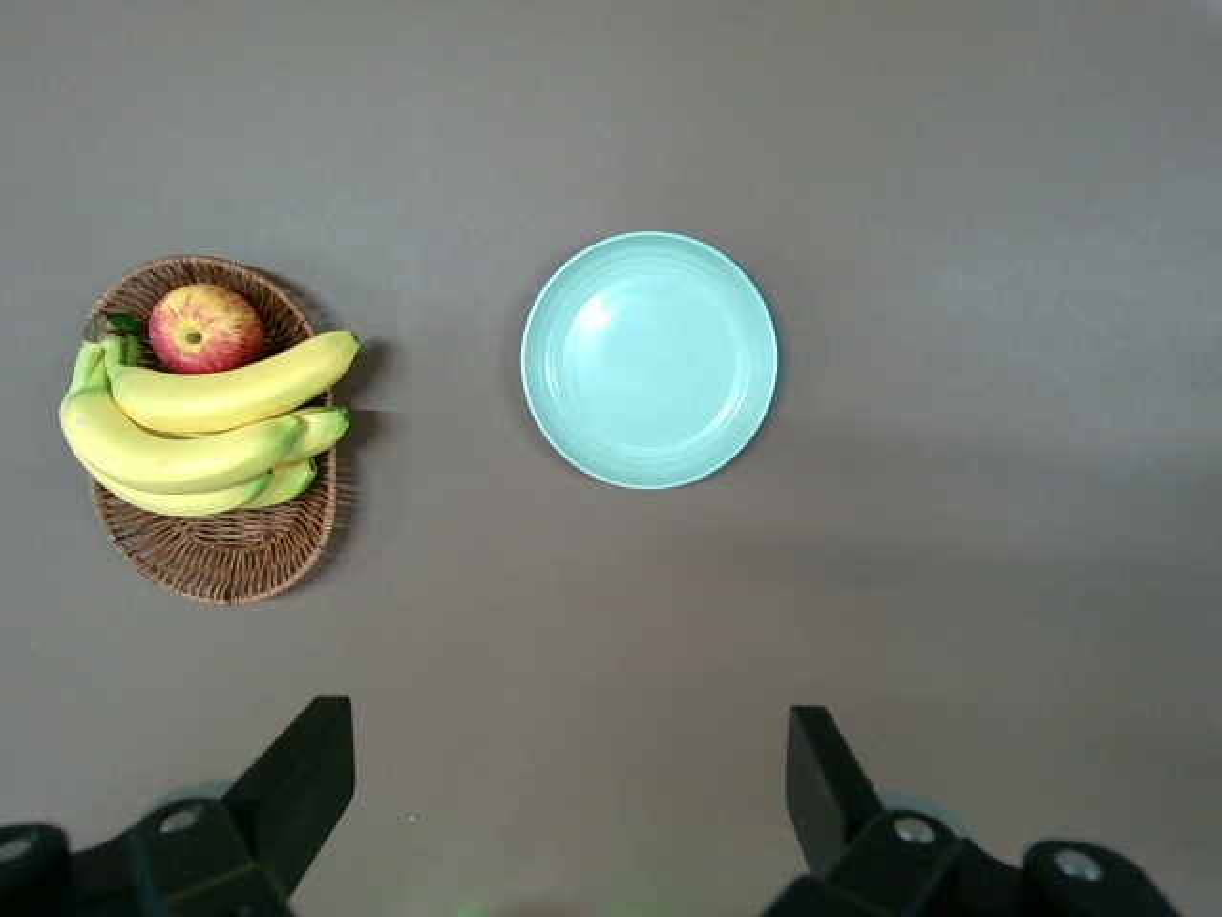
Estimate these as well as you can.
Looking at the mint-green plate at (650, 360), how wide is it?
=> 200 millimetres
what is distance between the wicker basket at (220, 554) and the mint-green plate at (650, 360)
=> 401 millimetres
What's the camera's distance to the wicker basket at (220, 554)?
=> 629 millimetres
What depth would a depth sensor at the camera report for the mint-green plate at (650, 360)?
=> 592 millimetres
